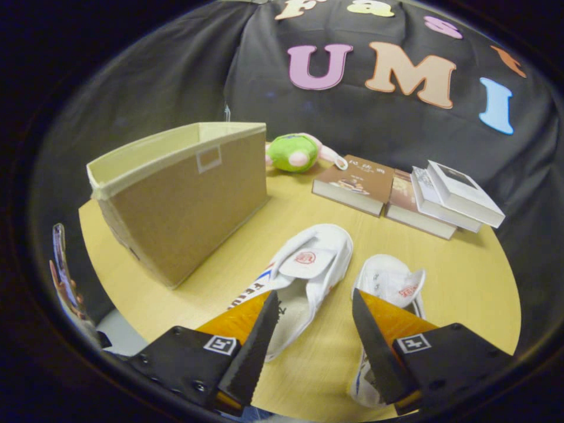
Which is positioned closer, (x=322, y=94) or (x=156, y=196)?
(x=156, y=196)

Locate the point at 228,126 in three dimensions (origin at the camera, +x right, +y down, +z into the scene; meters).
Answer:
(-0.105, -0.179, 0.316)

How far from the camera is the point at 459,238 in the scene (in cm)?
28.8

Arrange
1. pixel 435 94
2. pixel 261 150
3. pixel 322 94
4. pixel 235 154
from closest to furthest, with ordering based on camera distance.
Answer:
pixel 235 154
pixel 261 150
pixel 435 94
pixel 322 94

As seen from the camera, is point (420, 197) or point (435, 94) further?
point (435, 94)

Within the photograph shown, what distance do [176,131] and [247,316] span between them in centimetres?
38.9

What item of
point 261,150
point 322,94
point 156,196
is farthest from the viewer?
point 322,94

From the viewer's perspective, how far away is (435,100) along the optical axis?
0.411 meters

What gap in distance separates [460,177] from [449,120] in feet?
1.015

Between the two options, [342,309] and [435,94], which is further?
[435,94]

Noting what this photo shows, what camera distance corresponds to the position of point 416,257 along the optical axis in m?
0.259

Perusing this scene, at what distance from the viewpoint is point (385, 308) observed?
3.82 inches

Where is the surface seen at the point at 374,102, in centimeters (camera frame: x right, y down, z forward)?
(31.7, -47.7, 55.1)

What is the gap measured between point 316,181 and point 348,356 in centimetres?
36.7

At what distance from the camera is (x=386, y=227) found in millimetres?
326

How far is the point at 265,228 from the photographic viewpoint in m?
0.321

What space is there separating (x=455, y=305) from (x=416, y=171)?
1.373 feet

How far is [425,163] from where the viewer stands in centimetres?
56.4

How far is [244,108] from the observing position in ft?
2.749

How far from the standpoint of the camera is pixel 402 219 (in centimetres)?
33.2

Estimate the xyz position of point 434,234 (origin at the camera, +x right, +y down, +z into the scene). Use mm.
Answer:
(310, 54, 304)

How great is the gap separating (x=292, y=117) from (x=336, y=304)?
2.690 feet

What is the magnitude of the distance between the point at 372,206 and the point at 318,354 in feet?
1.029
